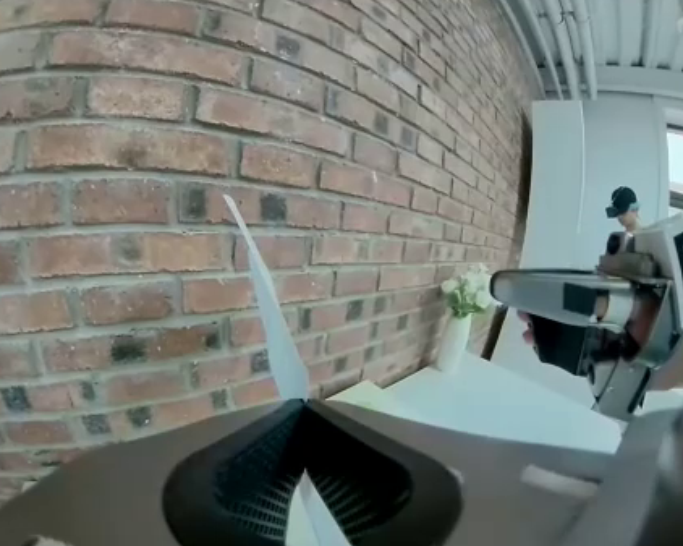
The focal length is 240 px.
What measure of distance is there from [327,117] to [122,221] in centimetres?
30.9

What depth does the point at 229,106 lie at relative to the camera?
0.790 ft

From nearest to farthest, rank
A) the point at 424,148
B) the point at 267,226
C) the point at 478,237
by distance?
1. the point at 267,226
2. the point at 424,148
3. the point at 478,237

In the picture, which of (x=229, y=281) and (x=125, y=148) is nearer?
(x=125, y=148)

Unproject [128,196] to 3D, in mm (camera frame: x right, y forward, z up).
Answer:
(-220, 195, 84)

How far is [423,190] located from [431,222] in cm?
8.8

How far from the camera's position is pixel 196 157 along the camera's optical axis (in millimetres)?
233

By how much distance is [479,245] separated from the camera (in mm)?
849

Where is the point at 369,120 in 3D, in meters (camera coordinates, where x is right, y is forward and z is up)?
(0.054, 0.387, 0.261)

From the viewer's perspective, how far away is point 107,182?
0.577 feet

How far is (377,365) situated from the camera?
22.54 inches

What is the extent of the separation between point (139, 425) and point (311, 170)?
0.444m

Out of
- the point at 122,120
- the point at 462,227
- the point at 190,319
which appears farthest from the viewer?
the point at 462,227

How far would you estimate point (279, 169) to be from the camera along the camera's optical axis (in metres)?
0.304

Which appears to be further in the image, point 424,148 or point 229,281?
point 424,148

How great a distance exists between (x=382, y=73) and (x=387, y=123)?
0.317 ft

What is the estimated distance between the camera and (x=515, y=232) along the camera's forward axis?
120.3 centimetres

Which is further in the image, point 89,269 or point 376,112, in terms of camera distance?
point 376,112

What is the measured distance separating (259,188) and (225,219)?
60 millimetres

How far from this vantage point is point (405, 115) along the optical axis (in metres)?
0.443

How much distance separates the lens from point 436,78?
1.612ft

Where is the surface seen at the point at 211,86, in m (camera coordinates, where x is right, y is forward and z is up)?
(-0.144, 0.221, 0.221)

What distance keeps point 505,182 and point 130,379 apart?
1.331 metres
